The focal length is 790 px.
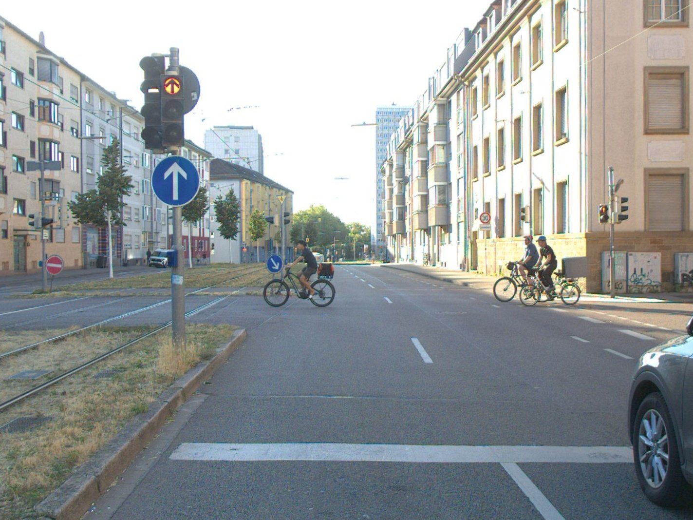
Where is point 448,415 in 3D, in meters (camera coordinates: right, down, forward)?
(0.95, 1.39, 7.39)

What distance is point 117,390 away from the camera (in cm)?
790

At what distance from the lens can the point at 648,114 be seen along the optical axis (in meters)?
27.6

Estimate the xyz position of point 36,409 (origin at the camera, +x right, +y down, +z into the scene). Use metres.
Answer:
(-2.85, 1.31, 7.20)

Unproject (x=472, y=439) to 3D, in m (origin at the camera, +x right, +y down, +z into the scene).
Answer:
(1.04, 1.42, 6.55)

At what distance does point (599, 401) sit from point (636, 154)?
838 inches

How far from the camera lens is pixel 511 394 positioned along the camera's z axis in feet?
28.1

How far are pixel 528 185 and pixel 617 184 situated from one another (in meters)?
9.76

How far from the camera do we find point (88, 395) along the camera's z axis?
25.2ft

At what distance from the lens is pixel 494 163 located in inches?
1635

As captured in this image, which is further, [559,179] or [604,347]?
[559,179]

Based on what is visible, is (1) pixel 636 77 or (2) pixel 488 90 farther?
(2) pixel 488 90

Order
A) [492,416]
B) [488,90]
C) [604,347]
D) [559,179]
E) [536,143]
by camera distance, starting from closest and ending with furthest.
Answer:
[492,416] < [604,347] < [559,179] < [536,143] < [488,90]

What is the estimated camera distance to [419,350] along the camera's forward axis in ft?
40.2

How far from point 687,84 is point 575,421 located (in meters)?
23.7

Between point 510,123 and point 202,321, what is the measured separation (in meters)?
25.4

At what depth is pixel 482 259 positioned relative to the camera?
44.5 m

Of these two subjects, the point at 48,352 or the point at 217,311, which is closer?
the point at 48,352

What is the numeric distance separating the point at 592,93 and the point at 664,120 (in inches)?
108

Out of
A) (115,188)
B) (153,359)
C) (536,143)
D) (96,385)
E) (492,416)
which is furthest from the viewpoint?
(115,188)

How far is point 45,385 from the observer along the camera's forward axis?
27.8ft

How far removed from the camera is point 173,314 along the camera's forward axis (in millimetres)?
18067

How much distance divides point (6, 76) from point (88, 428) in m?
50.7
